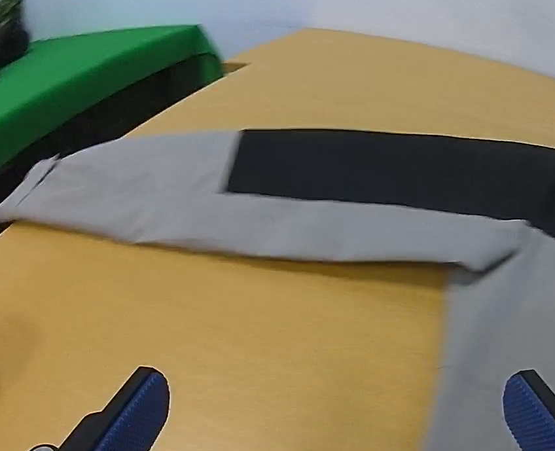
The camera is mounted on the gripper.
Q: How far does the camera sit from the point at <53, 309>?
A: 10.2 inches.
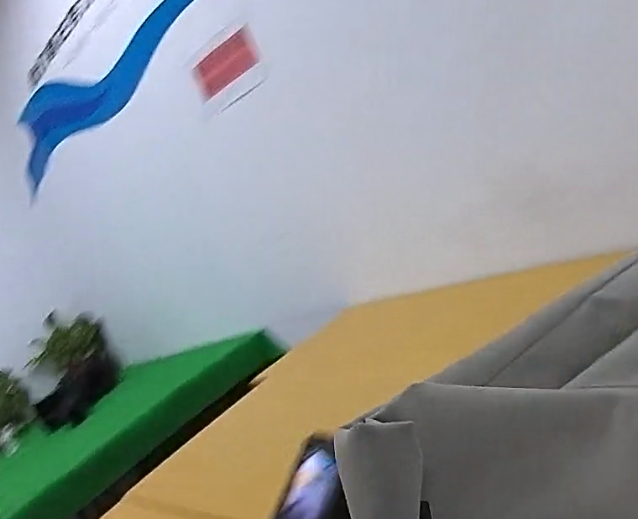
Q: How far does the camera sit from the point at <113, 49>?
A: 63.2 inches.
